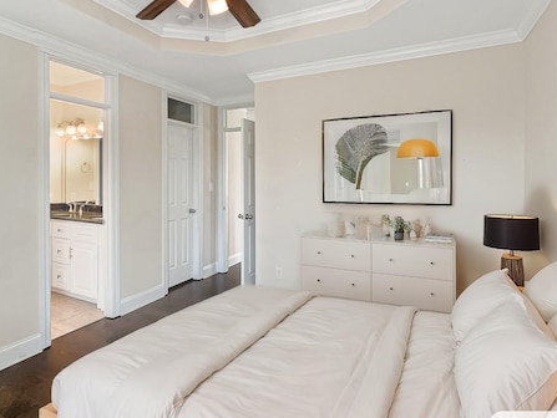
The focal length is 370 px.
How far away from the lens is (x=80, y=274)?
3.90 meters

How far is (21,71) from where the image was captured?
2652 mm

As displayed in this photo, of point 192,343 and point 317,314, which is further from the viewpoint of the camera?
point 317,314

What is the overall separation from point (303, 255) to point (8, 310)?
97.4 inches

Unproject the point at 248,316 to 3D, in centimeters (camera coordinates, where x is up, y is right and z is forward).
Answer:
(-62, -18, 213)

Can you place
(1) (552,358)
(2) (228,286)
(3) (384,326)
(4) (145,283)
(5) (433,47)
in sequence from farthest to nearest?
(2) (228,286) → (4) (145,283) → (5) (433,47) → (3) (384,326) → (1) (552,358)

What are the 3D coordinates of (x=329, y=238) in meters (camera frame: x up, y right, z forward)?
(-0.27, 0.44, 3.48)

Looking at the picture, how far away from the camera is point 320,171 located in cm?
390

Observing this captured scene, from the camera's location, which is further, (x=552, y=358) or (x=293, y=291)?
(x=293, y=291)

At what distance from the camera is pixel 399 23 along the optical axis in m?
2.92

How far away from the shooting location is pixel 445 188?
3462 millimetres

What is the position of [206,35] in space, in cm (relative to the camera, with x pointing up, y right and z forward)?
(154, -65, 327)

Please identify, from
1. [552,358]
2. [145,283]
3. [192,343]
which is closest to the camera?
[552,358]

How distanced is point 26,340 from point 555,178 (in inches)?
153

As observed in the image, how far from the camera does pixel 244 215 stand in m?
4.80

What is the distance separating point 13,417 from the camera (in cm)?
203

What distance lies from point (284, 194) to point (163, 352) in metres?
2.64

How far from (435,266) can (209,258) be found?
316 centimetres

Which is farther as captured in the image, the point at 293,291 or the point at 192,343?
the point at 293,291

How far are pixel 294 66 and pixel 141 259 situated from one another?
2.60 meters

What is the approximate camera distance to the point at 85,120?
4796mm

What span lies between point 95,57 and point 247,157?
2.22 m

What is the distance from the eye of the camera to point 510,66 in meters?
3.26
